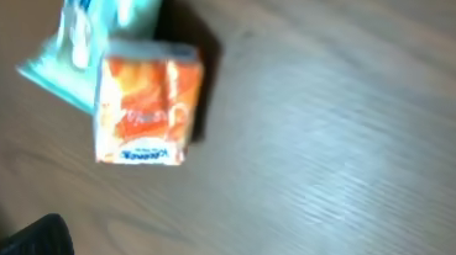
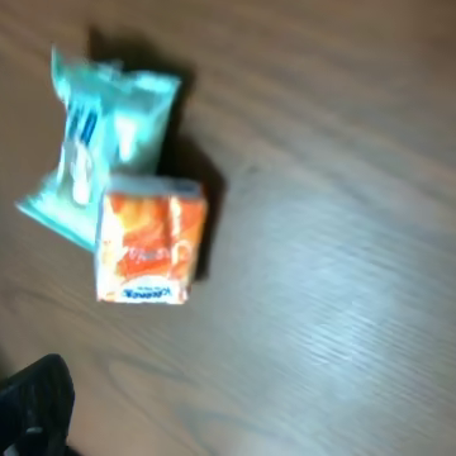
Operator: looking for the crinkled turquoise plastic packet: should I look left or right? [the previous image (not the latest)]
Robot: Left
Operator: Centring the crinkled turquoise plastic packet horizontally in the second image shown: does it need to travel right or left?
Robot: Right
